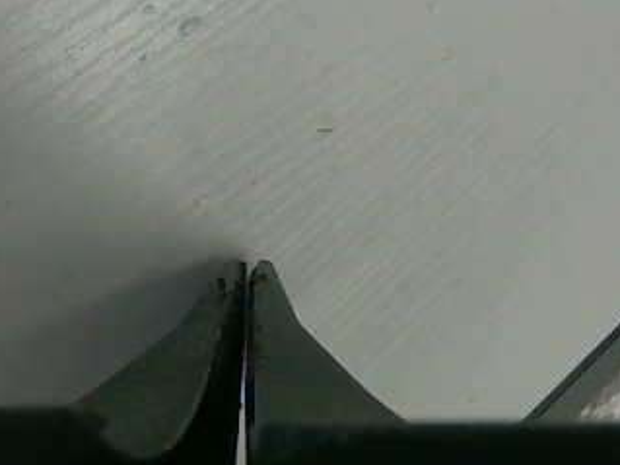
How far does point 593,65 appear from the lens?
183 mm

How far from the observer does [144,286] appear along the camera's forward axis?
0.142 meters

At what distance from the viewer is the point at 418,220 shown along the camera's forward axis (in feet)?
0.562

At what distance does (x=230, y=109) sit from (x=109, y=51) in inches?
0.98

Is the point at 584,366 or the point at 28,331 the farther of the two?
the point at 584,366

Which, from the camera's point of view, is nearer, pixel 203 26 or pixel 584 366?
pixel 203 26

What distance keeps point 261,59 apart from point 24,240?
0.053m

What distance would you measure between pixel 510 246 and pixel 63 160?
0.112 m

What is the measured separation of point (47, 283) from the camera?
0.132 meters

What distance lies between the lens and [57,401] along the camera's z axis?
0.466 ft

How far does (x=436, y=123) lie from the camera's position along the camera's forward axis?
164mm

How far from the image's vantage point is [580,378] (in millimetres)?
224

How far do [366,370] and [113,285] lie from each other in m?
0.067

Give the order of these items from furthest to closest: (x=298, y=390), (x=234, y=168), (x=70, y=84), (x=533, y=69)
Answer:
(x=533, y=69)
(x=234, y=168)
(x=70, y=84)
(x=298, y=390)

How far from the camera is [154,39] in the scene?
12.6 cm

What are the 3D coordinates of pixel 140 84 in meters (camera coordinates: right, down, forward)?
(-0.029, -0.025, 0.128)

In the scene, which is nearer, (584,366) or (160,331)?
(160,331)

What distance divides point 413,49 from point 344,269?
0.159 ft

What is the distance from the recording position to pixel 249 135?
0.466 feet

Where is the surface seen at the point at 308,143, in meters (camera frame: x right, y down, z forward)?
(-0.001, -0.018, 0.149)

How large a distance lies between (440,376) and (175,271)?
8.1 cm

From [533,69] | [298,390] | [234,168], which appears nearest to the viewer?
[298,390]

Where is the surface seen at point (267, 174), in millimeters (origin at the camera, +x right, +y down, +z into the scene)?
(-8, -11, 147)
